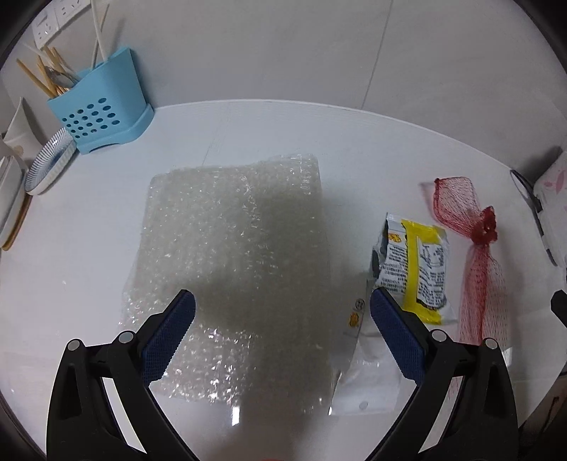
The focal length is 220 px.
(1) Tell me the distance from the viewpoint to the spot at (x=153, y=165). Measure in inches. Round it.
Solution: It's roughly 9 inches from the lens.
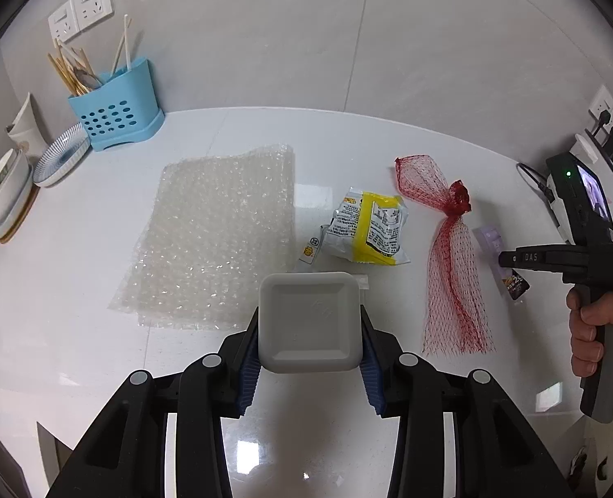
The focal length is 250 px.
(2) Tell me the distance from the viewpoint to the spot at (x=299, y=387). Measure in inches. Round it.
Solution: It's roughly 8 inches from the lens.
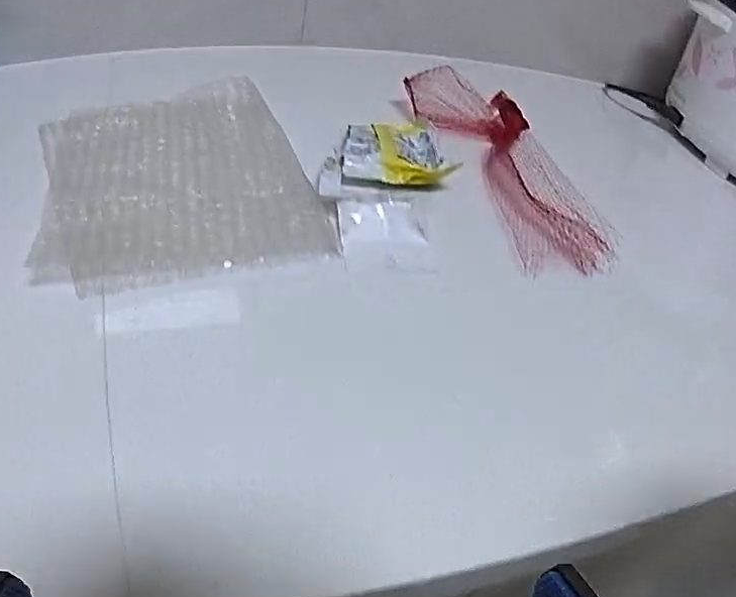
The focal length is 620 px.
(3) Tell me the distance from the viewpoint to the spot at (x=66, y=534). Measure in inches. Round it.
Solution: It's roughly 9 inches from the lens.
